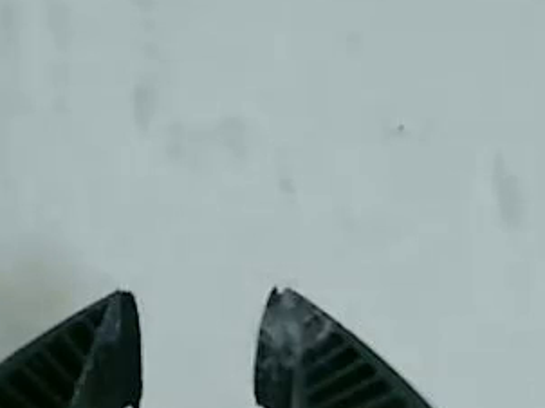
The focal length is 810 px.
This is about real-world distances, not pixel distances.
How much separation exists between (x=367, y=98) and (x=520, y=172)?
4.6cm

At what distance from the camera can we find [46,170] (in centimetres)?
17.5

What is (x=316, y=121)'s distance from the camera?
200mm

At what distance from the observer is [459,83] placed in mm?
216

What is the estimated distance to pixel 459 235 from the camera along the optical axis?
207 mm

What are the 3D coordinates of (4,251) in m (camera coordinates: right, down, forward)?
(-0.056, 0.010, 0.166)

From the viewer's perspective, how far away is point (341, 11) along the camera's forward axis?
21.0cm

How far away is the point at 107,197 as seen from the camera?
0.18 metres

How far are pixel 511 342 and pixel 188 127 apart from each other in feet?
0.32

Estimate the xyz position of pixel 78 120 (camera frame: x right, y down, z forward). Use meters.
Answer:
(-0.043, -0.019, 0.180)

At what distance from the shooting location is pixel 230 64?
19.5cm

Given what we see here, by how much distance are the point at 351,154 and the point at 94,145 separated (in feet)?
0.20

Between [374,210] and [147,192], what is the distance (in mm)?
56

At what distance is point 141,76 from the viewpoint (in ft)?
0.61

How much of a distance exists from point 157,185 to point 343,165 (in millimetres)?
46

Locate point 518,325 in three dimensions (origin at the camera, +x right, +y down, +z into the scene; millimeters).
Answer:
(62, 31, 210)

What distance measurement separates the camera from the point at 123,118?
183 millimetres
